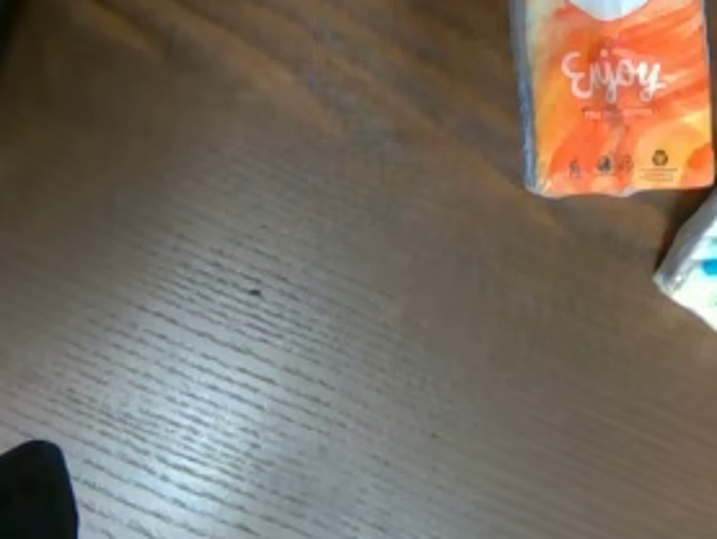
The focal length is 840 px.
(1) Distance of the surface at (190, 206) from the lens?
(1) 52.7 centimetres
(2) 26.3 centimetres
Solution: (2) 26.3 centimetres
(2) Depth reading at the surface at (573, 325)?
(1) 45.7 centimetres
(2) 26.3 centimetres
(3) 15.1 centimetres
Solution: (2) 26.3 centimetres
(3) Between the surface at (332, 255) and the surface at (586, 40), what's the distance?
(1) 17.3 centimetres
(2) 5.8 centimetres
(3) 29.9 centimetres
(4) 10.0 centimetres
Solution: (4) 10.0 centimetres
